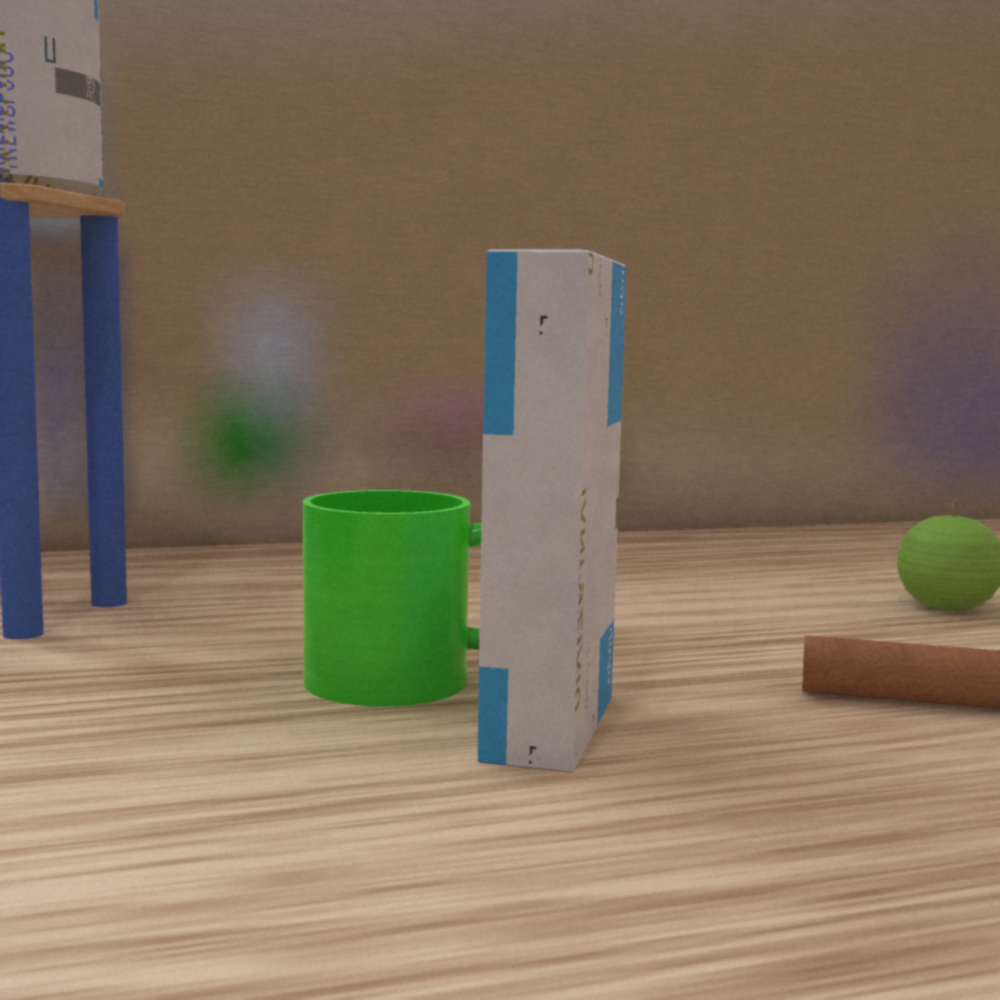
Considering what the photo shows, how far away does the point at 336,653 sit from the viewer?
504 mm

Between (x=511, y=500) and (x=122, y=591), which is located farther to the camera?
(x=122, y=591)

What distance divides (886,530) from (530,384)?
25.74 inches

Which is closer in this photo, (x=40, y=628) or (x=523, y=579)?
(x=523, y=579)

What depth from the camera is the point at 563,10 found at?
0.880m

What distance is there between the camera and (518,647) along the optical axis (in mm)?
429

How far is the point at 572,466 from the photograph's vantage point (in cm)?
41.6

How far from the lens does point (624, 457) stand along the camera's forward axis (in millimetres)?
946

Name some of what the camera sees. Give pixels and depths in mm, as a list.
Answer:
- box (549, 503): 419 mm

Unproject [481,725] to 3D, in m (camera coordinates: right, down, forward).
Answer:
(-0.007, 0.082, 0.437)

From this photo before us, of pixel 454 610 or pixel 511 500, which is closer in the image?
pixel 511 500

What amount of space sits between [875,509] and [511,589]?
676 millimetres

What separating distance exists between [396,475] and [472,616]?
0.823 feet

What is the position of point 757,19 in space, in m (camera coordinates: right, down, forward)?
(0.200, -0.373, 0.928)

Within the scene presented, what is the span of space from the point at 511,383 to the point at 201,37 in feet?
1.701

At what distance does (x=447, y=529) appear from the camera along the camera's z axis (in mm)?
505

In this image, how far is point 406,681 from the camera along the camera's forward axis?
503 mm

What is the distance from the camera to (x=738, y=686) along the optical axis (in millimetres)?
542
